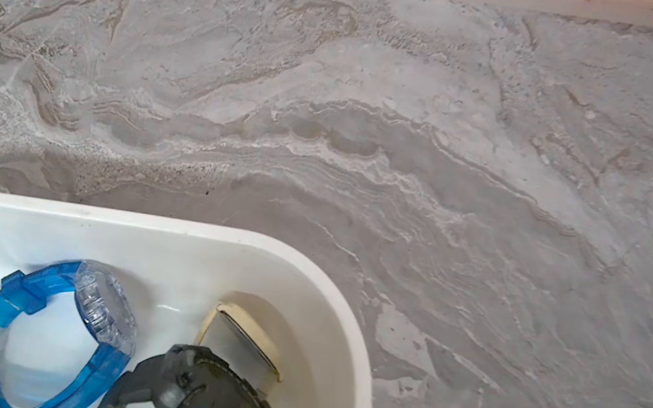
Between the spot at pixel (247,17) and the spot at pixel (183,189), which is further from where the shot was taken? the spot at pixel (247,17)
I need to know which is nearer the camera, the spot at pixel (420,375) or the spot at pixel (119,396). the spot at pixel (119,396)
What is the distance between the spot at pixel (119,396) and the spot at pixel (177,318), measured point to point? 56 millimetres
Check which of the spot at pixel (177,318) and the spot at pixel (201,79) is farther from the camera. the spot at pixel (201,79)
